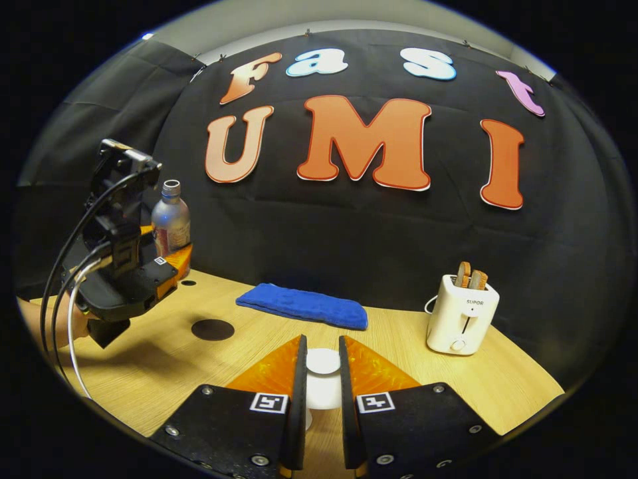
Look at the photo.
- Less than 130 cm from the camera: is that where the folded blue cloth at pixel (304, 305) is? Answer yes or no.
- yes
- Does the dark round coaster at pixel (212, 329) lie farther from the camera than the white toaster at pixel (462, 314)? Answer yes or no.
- yes
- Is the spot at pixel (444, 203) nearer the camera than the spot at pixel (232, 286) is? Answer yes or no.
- yes
